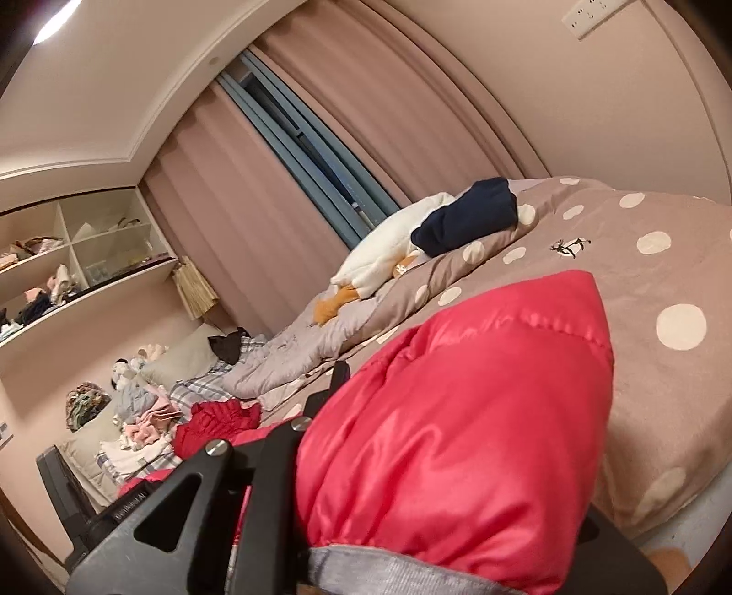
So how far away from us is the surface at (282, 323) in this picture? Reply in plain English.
I'd say 1.81m.
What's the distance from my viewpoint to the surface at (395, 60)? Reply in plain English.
Looks like 1.15m.
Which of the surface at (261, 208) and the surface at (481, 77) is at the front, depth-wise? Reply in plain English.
That would be the surface at (481, 77).
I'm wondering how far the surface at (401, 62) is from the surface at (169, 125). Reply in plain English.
About 1.60m, straight-line.
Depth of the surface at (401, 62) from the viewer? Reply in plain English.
Approximately 1.16m.
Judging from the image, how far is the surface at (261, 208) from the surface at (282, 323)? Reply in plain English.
0.76m or so.
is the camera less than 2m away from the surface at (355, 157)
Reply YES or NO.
YES
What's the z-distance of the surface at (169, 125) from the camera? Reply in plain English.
It's roughly 1.32m from the lens.
